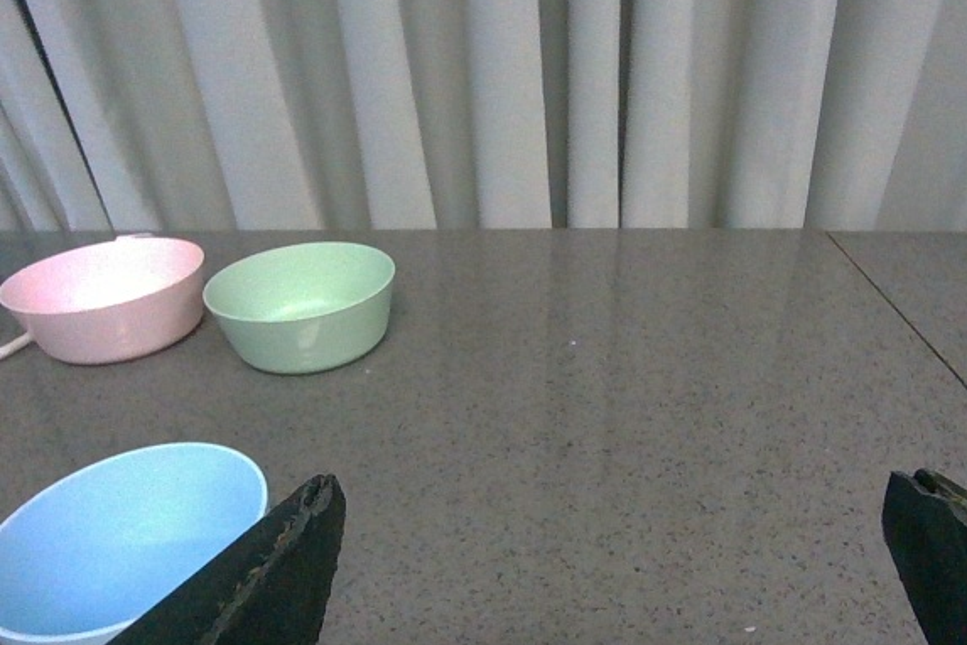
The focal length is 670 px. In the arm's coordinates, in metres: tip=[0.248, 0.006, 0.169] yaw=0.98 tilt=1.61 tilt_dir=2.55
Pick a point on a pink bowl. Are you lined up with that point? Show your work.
Pink bowl: at (137, 299)
Going straight down, the gripper lands: below the picture
Gap right in the picture ≈ -0.260 m
Gap up in the picture ≈ 0.295 m
Picture right, in the arm's axes = (cos(yaw), sin(yaw)) = (cos(0.98), sin(0.98)) = (0.557, 0.830)
Picture up, in the arm's axes = (-sin(yaw), cos(yaw)) = (-0.830, 0.557)
Move = gap right · picture right + gap up · picture up = -0.260 · (0.557, 0.830) + 0.295 · (-0.830, 0.557) = (-0.390, -0.051) m
Target = tip + move = (0.248, 0.006) + (-0.390, -0.051) = (-0.142, -0.045) m
Length of the move = √((-0.390)² + (-0.051)²) = 0.393 m
Lined up (within 0.02 m)? 0.393 ≥ 0.02, so no
